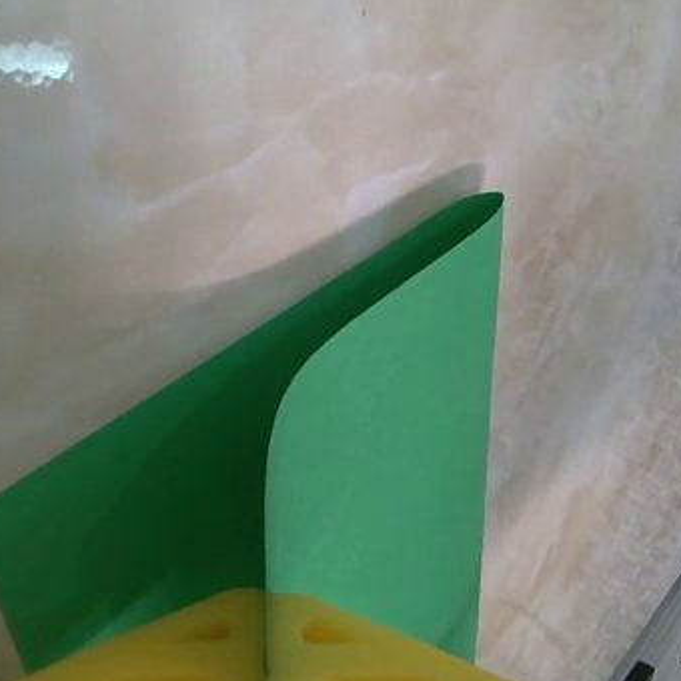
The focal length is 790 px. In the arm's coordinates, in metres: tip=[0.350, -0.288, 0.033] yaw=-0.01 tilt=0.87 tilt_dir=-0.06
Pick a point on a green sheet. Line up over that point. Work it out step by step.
Green sheet: at (311, 461)
Spot straight below the gripper: (179, 571)
Gap right in the image ≈ 0.022 m
Gap up in the image ≈ 0.008 m
Image right, in the arm's axes = (cos(yaw), sin(yaw)) = (cos(-0.01), sin(-0.01)) = (1.000, -0.010)
Image up, in the arm's axes = (-sin(yaw), cos(yaw)) = (0.010, 1.000)
Move = gap right × image right + gap up × image up = 0.022 × (1.000, -0.010) + 0.008 × (0.010, 1.000) = (0.022, 0.008) m
Goal = tip + move = (0.350, -0.288) + (0.022, 0.008) = (0.372, -0.280) m
Distance to move = √(0.022² + 0.008²) = 0.023 m
Lined up before the move (within 0.02 m)? 0.023 ≥ 0.02, so no
